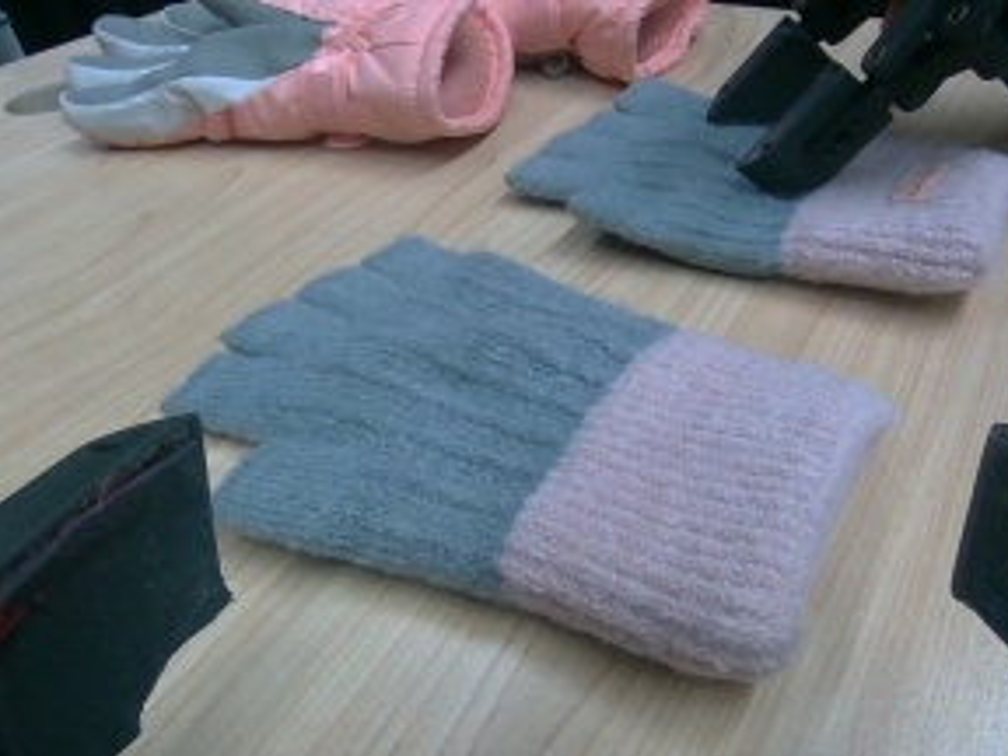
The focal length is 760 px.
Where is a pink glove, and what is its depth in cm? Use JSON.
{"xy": [348, 71], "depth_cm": 28.8}
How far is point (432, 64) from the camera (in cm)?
27.4
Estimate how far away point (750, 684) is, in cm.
13.1
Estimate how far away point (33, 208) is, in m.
0.296
